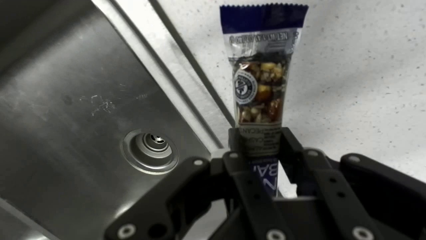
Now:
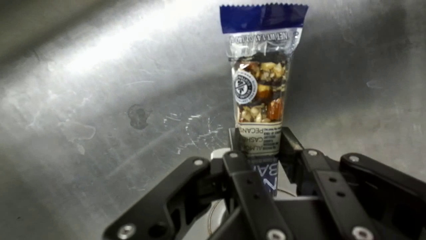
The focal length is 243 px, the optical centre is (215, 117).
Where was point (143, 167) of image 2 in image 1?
[78, 124]
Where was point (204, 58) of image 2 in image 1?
[88, 68]
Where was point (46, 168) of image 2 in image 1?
[28, 130]
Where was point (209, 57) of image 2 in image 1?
[90, 67]
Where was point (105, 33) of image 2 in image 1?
[38, 60]
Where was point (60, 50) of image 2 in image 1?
[18, 70]
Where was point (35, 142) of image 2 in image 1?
[19, 117]
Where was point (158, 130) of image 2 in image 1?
[79, 104]
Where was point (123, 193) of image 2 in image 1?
[72, 139]
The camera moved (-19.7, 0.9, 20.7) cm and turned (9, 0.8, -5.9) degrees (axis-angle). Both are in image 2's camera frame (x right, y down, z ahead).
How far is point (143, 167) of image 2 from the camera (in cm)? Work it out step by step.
Match in image 1: (78, 124)
Lens distortion: small
With the camera's turn undone = (78, 124) rotated by (-9, -0.8, 5.9) degrees = (70, 148)
Disparity in x = 70 - 143 = -73 px
Pixels from centre = 70 - 215 = -145 px
Depth = (focal length · move right - pixels from centre · move ahead) / disparity = (243 · (-19.7) - (-145) · 20.7) / (-73) = (-4787.1 - (-3001.5)) / (-73) = -1785.6 / (-73) = 24.5 cm
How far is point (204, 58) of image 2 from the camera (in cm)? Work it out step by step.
Match in image 1: (88, 68)
Lens distortion: small
With the camera's turn undone = (88, 68) rotated by (-9, -0.8, 5.9) degrees = (90, 94)
Disparity in x = 90 - 204 = -114 px
Pixels from centre = 90 - 215 = -125 px
Depth = (focal length · move right - pixels from centre · move ahead) / disparity = (243 · (-19.7) - (-125) · 20.7) / (-114) = (-4787.1 - (-2587.5)) / (-114) = -2199.6 / (-114) = 19.3 cm
